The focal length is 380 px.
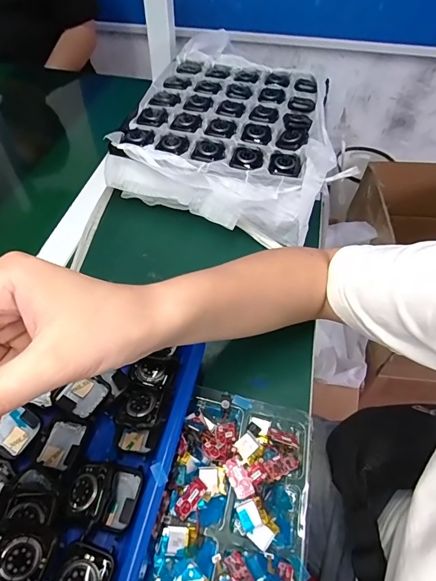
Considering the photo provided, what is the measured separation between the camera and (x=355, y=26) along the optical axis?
2.966 ft

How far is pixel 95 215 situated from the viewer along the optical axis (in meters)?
0.472

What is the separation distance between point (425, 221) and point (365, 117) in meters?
0.332

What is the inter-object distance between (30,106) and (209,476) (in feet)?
4.034

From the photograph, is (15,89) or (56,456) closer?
(56,456)

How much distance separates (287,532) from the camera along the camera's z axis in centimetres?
28.3

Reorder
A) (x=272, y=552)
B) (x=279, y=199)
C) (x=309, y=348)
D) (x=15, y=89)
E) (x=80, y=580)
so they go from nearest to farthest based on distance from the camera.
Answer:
(x=80, y=580), (x=272, y=552), (x=309, y=348), (x=279, y=199), (x=15, y=89)

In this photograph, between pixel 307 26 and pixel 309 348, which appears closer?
pixel 309 348

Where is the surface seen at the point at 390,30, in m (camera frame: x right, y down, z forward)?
(0.419, -0.632, 0.918)

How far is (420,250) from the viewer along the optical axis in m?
0.284

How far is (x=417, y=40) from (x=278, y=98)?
696mm

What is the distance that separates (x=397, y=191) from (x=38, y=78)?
1048 mm

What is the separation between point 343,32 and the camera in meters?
0.933

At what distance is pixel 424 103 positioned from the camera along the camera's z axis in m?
0.972

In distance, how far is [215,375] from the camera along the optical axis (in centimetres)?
36.1

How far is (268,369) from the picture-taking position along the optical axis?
0.367 m

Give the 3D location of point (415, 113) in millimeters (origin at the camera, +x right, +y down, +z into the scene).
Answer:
(528, -471, 1008)

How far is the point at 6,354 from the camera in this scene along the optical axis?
0.665 ft

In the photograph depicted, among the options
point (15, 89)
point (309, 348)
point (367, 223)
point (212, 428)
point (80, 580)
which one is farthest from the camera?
point (15, 89)

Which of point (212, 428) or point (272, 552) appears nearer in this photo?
point (272, 552)

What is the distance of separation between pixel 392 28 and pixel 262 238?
0.810m

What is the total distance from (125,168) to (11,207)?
625mm

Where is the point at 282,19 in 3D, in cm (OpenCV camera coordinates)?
(15.7, -65.7, 91.3)
